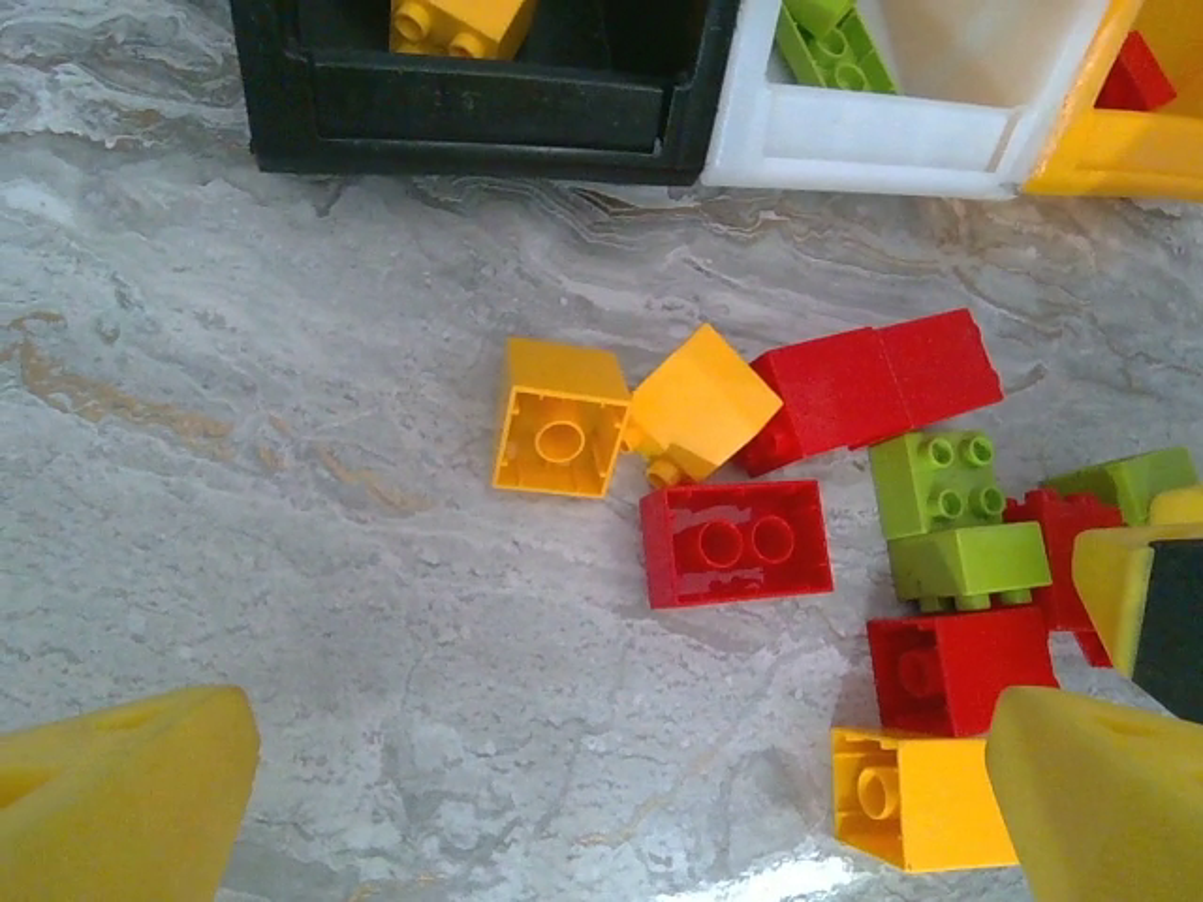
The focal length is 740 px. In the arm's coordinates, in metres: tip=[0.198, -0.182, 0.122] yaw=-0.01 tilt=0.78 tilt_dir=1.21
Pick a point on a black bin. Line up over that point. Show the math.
Black bin: at (608, 94)
Going straight down, the gripper lands at: (488, 694)
Offset right in the picture ≈ 0.017 m
Offset up in the picture ≈ 0.154 m
Picture right, in the arm's axes = (cos(yaw), sin(yaw)) = (cos(-0.01), sin(-0.01)) = (1.000, -0.010)
Picture up, in the arm's axes = (-sin(yaw), cos(yaw)) = (0.010, 1.000)
Move = offset right · picture right + offset up · picture up = 0.017 · (1.000, -0.010) + 0.154 · (0.010, 1.000) = (0.019, 0.154) m
New position = tip + move = (0.198, -0.182) + (0.019, 0.154) = (0.217, -0.028) m
Length of the move = √(0.019² + 0.154²) = 0.155 m
Lined up before moving (within 0.02 m)? 0.155 ≥ 0.02, so no
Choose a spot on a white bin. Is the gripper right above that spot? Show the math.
White bin: at (984, 70)
Going straight down, the gripper lands at: (488, 694)
Offset right in the picture ≈ 0.154 m
Offset up in the picture ≈ 0.204 m
Picture right, in the arm's axes = (cos(yaw), sin(yaw)) = (cos(-0.01), sin(-0.01)) = (1.000, -0.010)
Picture up, in the arm's axes = (-sin(yaw), cos(yaw)) = (0.010, 1.000)
Move = offset right · picture right + offset up · picture up = 0.154 · (1.000, -0.010) + 0.204 · (0.010, 1.000) = (0.156, 0.202) m
New position = tip + move = (0.198, -0.182) + (0.156, 0.202) = (0.354, 0.020) m
Length of the move = √(0.156² + 0.202²) = 0.255 m
Lined up (within 0.02 m)? 0.255 ≥ 0.02, so no
